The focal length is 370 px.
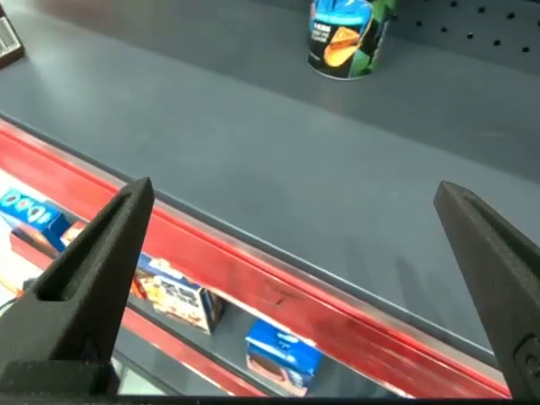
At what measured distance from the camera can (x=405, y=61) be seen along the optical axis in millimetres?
349

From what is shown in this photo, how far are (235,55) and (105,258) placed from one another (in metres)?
0.289

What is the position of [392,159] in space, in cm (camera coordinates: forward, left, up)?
(27.2, -9.0, 3.2)

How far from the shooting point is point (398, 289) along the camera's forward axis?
212mm

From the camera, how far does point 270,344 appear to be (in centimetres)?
45.8

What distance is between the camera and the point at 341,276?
21.6cm

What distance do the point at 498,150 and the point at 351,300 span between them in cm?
17.6

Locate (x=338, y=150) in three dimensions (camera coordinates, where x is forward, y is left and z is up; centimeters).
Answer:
(27.6, -5.1, 3.9)

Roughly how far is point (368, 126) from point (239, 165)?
11.1cm

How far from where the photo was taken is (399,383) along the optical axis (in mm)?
207

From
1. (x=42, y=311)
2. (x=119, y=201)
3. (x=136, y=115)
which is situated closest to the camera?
(x=42, y=311)

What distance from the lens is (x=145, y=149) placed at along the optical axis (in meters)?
0.266

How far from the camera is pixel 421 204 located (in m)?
0.248

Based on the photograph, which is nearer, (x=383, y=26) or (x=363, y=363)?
(x=363, y=363)

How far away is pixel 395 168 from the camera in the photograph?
10.51 inches

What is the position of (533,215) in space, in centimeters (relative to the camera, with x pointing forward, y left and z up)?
(24.3, -17.5, -0.9)

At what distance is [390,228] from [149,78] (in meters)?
0.232

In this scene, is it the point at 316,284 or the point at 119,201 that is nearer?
the point at 119,201

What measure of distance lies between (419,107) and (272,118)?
0.409 ft

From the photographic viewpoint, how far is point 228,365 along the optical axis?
537mm

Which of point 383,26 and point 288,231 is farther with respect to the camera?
point 383,26

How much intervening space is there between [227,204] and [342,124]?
11.8 centimetres

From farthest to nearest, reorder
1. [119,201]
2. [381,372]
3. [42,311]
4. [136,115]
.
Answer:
[136,115] > [381,372] > [119,201] > [42,311]
